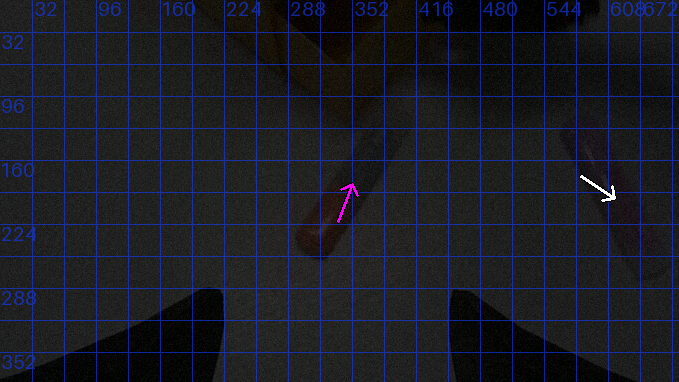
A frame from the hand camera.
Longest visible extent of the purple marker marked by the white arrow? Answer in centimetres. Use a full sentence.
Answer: From one end to the other, the purple marker marked by the white arrow is roughly 11.8 centimetres.
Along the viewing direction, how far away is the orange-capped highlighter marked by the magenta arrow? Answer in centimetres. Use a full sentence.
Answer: The depth of the orange-capped highlighter marked by the magenta arrow is 32.2 centimetres.
